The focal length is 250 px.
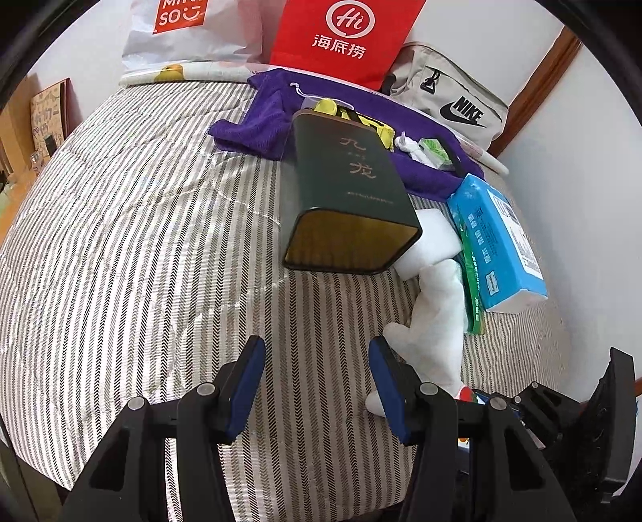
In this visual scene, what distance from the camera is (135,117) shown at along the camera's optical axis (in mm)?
197

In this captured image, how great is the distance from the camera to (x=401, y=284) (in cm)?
19.6

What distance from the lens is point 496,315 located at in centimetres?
22.4

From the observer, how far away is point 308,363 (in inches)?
5.71

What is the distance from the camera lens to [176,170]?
0.589 ft

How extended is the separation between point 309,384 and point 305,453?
0.145 ft

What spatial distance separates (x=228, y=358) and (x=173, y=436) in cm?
7.0

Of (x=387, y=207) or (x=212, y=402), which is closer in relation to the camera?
(x=212, y=402)

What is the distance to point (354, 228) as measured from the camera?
5.33 inches

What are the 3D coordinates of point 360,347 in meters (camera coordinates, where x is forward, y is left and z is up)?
(0.161, -0.030, -0.047)

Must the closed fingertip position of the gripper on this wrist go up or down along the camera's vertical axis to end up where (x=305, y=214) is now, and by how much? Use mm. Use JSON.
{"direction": "up", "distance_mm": 67}

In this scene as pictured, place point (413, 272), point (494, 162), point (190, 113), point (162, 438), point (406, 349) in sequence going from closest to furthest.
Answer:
point (162, 438)
point (406, 349)
point (413, 272)
point (190, 113)
point (494, 162)

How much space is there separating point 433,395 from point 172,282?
0.154 m

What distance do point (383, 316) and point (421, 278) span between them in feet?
0.132

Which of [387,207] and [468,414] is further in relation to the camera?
[387,207]

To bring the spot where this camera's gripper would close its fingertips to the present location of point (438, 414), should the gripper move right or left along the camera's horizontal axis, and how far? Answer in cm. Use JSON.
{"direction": "right", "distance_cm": 3.8}

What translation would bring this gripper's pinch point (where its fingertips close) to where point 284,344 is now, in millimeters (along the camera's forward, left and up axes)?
(15, 20, -5)

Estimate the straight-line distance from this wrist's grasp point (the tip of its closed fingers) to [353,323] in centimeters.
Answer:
4.4

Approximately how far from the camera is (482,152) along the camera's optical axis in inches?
17.02

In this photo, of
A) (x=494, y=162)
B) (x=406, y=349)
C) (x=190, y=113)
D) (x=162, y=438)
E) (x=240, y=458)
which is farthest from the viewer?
(x=494, y=162)

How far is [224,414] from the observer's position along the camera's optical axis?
67 millimetres

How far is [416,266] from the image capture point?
0.181 meters

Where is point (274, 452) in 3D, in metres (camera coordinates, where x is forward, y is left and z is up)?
(0.114, 0.024, -0.099)

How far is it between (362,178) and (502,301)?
182mm

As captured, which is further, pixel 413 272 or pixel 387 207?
pixel 413 272

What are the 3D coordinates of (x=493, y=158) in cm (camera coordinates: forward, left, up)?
(45.1, -44.9, 30.5)

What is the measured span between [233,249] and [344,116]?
216 mm
